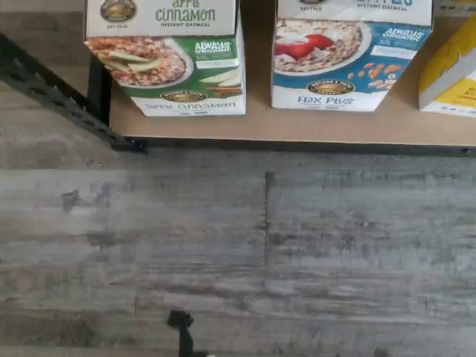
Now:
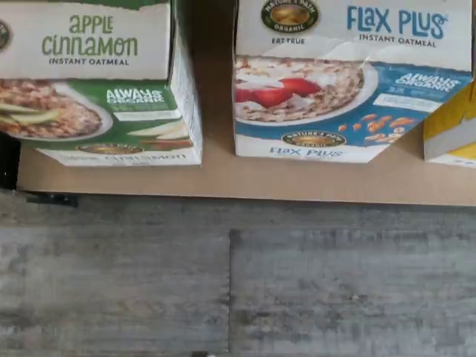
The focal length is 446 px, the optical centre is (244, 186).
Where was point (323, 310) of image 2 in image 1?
[340, 234]
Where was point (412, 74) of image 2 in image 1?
[392, 29]
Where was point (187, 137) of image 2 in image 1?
[239, 85]
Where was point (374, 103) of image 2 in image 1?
[371, 54]
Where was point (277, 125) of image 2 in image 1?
[303, 74]
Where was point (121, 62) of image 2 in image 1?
[205, 25]
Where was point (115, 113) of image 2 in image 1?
[197, 61]
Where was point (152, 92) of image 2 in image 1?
[224, 43]
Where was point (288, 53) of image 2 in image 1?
[311, 16]
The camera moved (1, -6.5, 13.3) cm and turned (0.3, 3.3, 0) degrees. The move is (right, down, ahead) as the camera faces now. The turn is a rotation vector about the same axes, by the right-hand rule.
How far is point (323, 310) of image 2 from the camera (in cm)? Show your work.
In image 1: (340, 234)
Lens distortion: small
With the camera's turn undone = (340, 234) rotated by (-0.3, -3.3, 0) degrees = (313, 236)
Disparity in y = 236 - 310 = -74 px
Pixels from centre = 236 - 186 = 50 px
Depth = (focal length * move down - pixels from centre * move ahead) / disparity = (446 * (-6.5) - 50 * 13.3) / (-74) = (-2899 - 665) / (-74) = -3564 / (-74) = 48.2 cm
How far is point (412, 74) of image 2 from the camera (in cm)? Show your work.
In image 1: (392, 29)
Lens distortion: small
With the camera's turn undone = (392, 29) rotated by (-0.3, -3.3, 0) degrees = (364, 34)
Disparity in x = 364 - 412 = -48 px
Pixels from centre = 364 - 244 = 120 px
Depth = (focal length * move right - pixels from centre * move ahead) / disparity = (446 * 1 - 120 * 13.3) / (-48) = (446 - 1596) / (-48) = -1150 / (-48) = 24.0 cm
